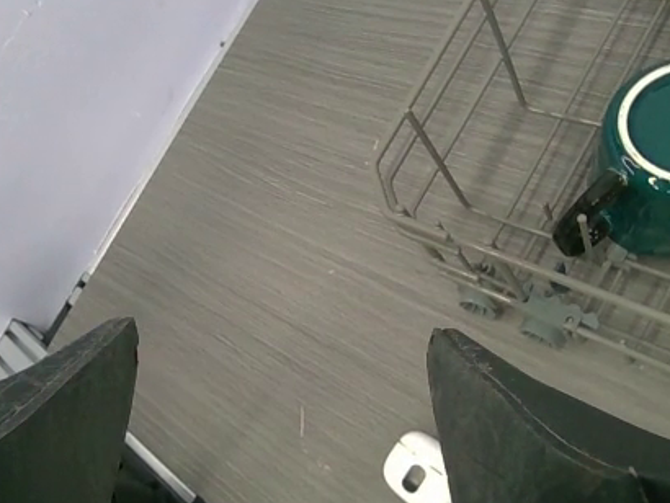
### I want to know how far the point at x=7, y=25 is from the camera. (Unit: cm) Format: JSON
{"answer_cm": 58.9}

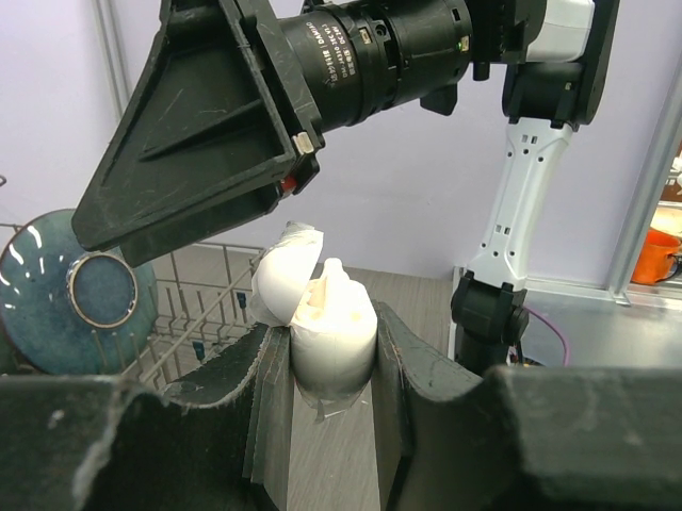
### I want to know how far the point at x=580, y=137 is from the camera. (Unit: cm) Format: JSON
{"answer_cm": 68.8}

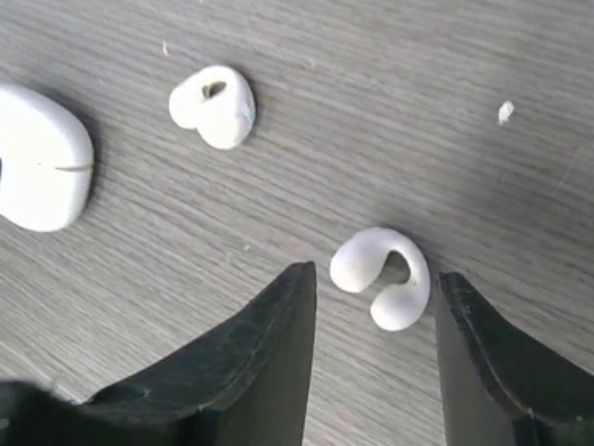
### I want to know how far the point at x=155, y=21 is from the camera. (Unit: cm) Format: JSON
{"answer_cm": 20.7}

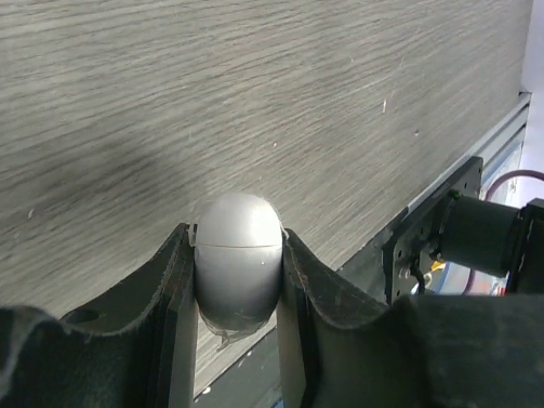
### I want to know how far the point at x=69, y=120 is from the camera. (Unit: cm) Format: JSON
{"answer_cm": 12.9}

